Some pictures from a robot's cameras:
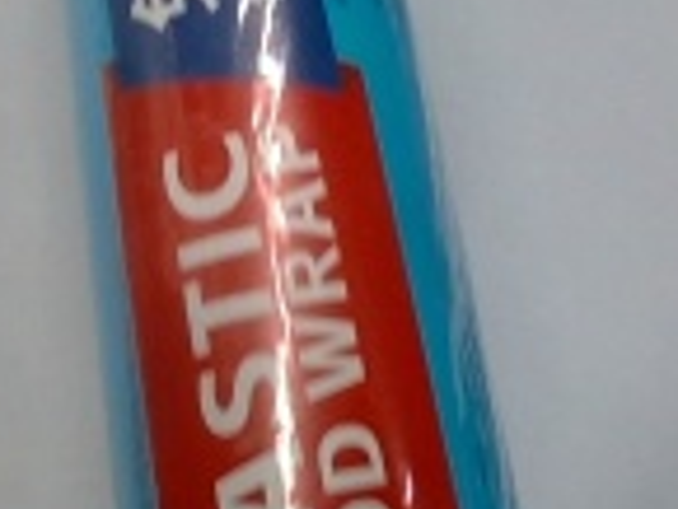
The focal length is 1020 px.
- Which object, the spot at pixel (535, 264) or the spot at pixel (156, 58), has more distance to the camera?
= spot at pixel (535, 264)
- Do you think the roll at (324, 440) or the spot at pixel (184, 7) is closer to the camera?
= roll at (324, 440)
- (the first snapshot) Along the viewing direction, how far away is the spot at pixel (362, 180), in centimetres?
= 14.2
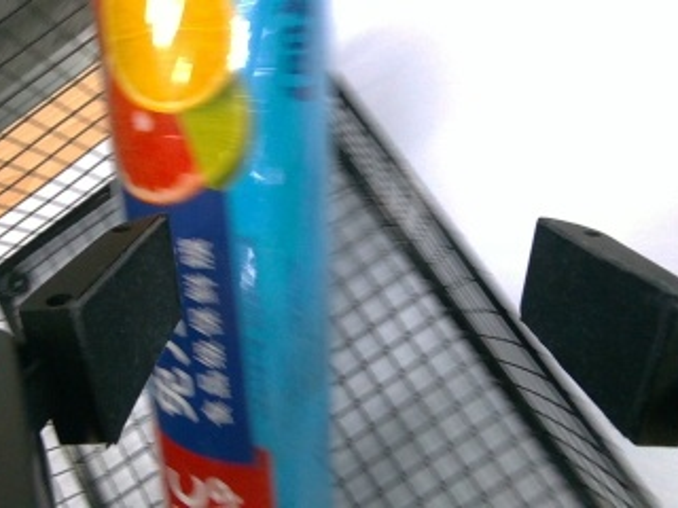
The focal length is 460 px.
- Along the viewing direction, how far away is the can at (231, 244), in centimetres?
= 12.5
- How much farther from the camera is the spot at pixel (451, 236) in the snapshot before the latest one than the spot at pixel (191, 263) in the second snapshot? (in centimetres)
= 2.6
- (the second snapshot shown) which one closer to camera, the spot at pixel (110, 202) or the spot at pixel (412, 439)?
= spot at pixel (412, 439)
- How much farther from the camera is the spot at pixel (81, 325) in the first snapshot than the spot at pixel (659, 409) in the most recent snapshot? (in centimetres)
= 11.6
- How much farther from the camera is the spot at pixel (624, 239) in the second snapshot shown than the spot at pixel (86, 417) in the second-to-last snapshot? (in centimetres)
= 3.5
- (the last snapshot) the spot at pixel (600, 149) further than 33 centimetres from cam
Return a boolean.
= False
